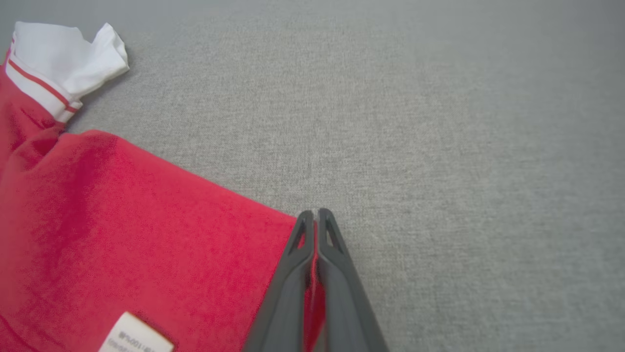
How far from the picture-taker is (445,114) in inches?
4.90

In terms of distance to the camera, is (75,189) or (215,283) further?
(75,189)

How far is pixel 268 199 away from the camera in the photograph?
11.4 cm

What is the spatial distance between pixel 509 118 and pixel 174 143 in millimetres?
183

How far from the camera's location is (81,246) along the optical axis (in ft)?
0.36

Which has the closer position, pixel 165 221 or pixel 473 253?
pixel 473 253

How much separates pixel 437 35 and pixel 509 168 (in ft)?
0.35

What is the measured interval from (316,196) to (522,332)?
92mm

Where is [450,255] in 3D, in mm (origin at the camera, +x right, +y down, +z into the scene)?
(55, 24, 94)

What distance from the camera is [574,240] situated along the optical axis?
9.1 centimetres

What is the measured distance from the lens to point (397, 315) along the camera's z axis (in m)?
0.09

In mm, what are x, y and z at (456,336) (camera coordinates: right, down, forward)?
(51, 50, 83)

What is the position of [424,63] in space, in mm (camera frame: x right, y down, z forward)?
(68, -81, 145)

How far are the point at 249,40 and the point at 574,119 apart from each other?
211 millimetres

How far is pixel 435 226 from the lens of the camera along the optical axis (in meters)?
0.10

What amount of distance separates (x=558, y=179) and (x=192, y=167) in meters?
0.18

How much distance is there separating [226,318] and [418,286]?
75 millimetres

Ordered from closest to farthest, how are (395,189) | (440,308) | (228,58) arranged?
(440,308), (395,189), (228,58)

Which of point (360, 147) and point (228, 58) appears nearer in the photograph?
point (360, 147)

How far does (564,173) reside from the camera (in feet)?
0.34

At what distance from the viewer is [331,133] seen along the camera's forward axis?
0.417ft

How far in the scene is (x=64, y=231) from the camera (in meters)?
0.11

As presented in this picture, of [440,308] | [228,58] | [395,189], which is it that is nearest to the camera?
[440,308]
